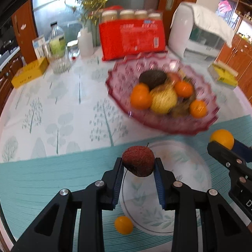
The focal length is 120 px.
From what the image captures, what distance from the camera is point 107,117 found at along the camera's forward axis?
276 millimetres

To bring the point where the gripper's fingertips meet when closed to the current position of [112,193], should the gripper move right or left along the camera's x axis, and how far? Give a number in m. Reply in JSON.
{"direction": "left", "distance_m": 0.021}

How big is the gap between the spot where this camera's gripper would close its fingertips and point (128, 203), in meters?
0.12

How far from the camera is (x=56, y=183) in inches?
7.70

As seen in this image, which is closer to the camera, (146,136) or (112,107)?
(146,136)

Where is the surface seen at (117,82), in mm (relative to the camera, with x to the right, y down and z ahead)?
(-20, -102, 266)

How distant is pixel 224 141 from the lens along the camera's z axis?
10.4cm

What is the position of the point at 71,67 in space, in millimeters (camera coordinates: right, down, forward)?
(-217, -225, 389)

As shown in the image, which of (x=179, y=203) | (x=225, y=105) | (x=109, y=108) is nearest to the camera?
(x=179, y=203)

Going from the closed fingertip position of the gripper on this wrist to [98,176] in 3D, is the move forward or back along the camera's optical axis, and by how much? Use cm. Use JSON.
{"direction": "forward", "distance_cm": 8.1}

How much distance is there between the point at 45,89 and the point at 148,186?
1.395ft

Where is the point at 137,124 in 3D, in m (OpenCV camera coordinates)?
(0.025, -0.003, 0.268)

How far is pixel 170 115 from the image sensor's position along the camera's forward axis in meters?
0.25

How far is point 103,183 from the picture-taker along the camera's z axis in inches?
3.02

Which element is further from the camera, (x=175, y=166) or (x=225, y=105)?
(x=225, y=105)

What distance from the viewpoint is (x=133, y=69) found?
31.0 centimetres

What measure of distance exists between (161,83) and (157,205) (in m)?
0.27

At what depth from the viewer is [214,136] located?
11.4cm

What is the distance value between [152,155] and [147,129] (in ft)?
0.51

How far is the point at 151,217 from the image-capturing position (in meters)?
0.17

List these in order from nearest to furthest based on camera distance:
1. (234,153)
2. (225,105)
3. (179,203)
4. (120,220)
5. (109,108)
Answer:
(179,203), (234,153), (120,220), (109,108), (225,105)

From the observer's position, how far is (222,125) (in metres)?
0.28

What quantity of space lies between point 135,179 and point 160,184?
140mm

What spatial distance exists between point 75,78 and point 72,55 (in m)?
0.19

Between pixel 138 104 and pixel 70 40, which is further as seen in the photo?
pixel 70 40

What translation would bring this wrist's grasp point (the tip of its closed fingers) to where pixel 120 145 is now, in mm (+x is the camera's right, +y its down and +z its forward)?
(-23, -1, 114)

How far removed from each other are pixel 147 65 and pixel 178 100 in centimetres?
15.4
